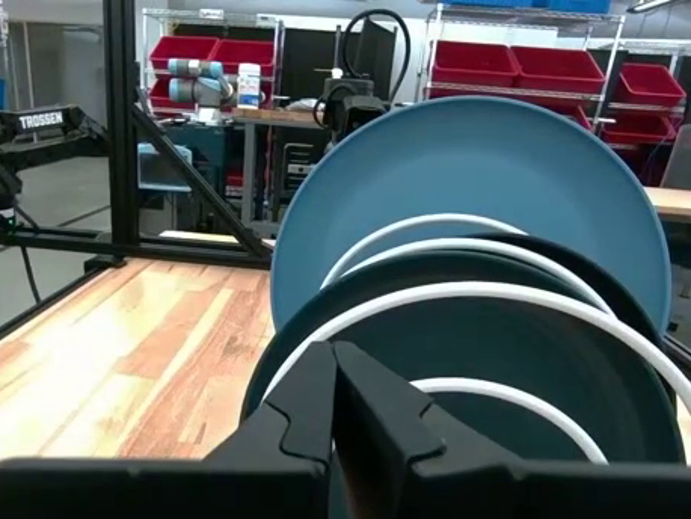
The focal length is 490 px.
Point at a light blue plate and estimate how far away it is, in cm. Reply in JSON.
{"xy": [476, 156], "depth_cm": 34.1}
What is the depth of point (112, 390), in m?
0.43
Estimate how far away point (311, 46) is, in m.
4.06
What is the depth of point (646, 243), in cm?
32.0
